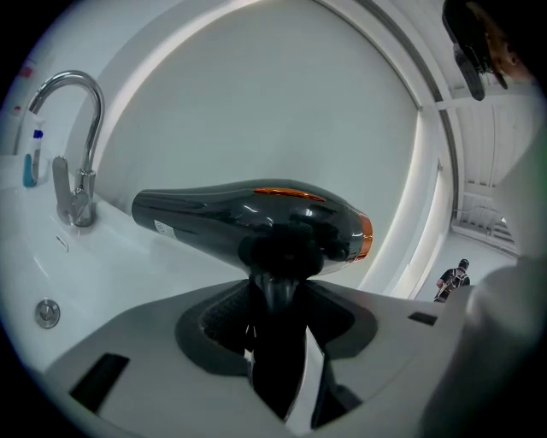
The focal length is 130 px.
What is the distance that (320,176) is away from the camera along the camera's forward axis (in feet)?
1.49

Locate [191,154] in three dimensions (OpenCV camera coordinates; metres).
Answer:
(-0.242, -0.186, 0.314)

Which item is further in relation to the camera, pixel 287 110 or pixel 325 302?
pixel 287 110

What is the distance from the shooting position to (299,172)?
426mm

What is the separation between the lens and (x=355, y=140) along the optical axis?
46.3 centimetres

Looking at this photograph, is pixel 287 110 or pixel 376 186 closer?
pixel 287 110

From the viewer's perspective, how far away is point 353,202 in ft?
1.76

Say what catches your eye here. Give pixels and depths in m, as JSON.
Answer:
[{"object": "handle", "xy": [275, 283], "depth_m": 0.079}]

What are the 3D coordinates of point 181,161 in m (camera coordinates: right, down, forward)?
(-0.270, -0.167, 0.310)

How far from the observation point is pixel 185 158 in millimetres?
313

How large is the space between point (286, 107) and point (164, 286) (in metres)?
0.77

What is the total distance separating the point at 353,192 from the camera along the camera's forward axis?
1.716 feet

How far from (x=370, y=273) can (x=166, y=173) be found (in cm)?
120.0

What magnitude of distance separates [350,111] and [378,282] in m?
1.01

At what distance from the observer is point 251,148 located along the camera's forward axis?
36.2 cm

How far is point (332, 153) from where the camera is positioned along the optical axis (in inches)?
17.54

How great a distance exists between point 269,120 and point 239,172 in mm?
197

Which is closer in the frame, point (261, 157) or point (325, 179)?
point (261, 157)
